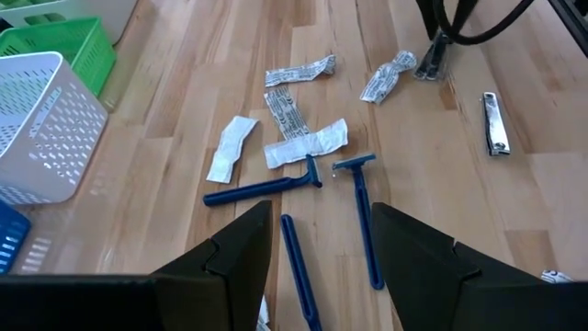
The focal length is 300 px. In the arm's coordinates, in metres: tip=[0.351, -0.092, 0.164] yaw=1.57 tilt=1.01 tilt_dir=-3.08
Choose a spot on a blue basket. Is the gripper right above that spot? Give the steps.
Blue basket: at (15, 224)
Spot straight below the gripper: (329, 311)
Offset right in the image ≈ -0.303 m
Offset up in the image ≈ 0.082 m
Image right, in the arm's axes = (cos(yaw), sin(yaw)) = (cos(1.57), sin(1.57)) = (0.001, 1.000)
Image up, in the arm's axes = (-sin(yaw), cos(yaw)) = (-1.000, 0.001)
Move = offset right × image right + offset up × image up = -0.303 × (0.001, 1.000) + 0.082 × (-1.000, 0.001) = (-0.082, -0.303) m
Target = tip + move = (0.351, -0.092) + (-0.082, -0.303) = (0.269, -0.395) m
Length of the move = √((-0.082)² + (-0.303)²) = 0.314 m
Lined up (within 0.02 m)? 0.314 ≥ 0.02, so no
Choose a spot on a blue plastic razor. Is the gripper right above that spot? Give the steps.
Blue plastic razor: at (287, 223)
Spot straight below the gripper: (329, 311)
Offset right in the image ≈ -0.032 m
Offset up in the image ≈ 0.069 m
Image right, in the arm's axes = (cos(yaw), sin(yaw)) = (cos(1.57), sin(1.57)) = (0.001, 1.000)
Image up, in the arm's axes = (-sin(yaw), cos(yaw)) = (-1.000, 0.001)
Move = offset right × image right + offset up × image up = -0.032 × (0.001, 1.000) + 0.069 × (-1.000, 0.001) = (-0.069, -0.032) m
Target = tip + move = (0.351, -0.092) + (-0.069, -0.032) = (0.282, -0.124) m
Length of the move = √((-0.069)² + (-0.032)²) = 0.076 m
Lined up (within 0.02 m)? 0.076 ≥ 0.02, so no
